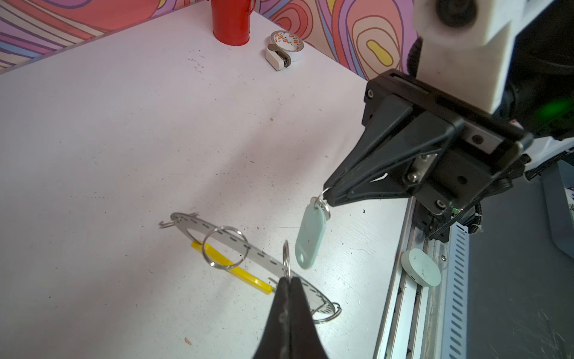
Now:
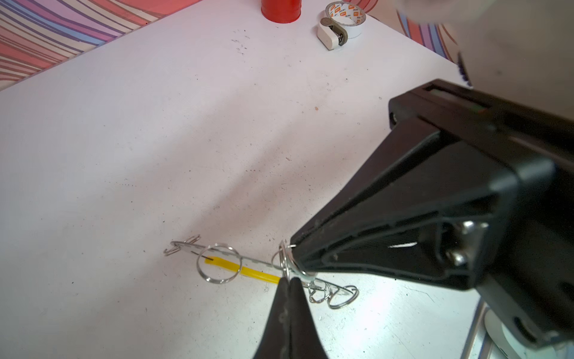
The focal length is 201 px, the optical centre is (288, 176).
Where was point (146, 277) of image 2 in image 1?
[132, 278]
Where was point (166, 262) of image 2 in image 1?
[151, 261]
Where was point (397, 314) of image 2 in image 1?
[346, 267]
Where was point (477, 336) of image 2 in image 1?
[397, 272]
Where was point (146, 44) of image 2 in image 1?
[97, 59]
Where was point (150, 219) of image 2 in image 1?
[128, 226]
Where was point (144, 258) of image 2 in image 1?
[127, 261]
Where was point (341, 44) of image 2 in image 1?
[286, 66]
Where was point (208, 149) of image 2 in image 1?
[178, 158]
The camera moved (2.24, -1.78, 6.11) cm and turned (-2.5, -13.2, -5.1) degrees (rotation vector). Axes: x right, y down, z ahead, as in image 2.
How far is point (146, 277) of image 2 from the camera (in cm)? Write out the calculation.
Same point in image 1: (132, 278)
Lens distortion: small, but non-square pixels can throw off triangulation
Depth ≈ 22.8 cm
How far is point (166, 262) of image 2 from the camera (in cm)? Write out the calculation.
Same point in image 1: (151, 261)
Lens distortion: small
Without the rotation = (151, 261) rotated by (2.5, 13.2, 5.1) degrees = (206, 233)
Disparity in x = 206 − 166 = 40 px
Pixels from centre = 206 − 288 = -82 px
Depth = (focal length × move right − pixels from centre × move ahead) / disparity = (201 × 2.24 − (-82) × 6.11) / 40 = (450.24 − (-501.02)) / 40 = 951.26 / 40 = 23.8 cm
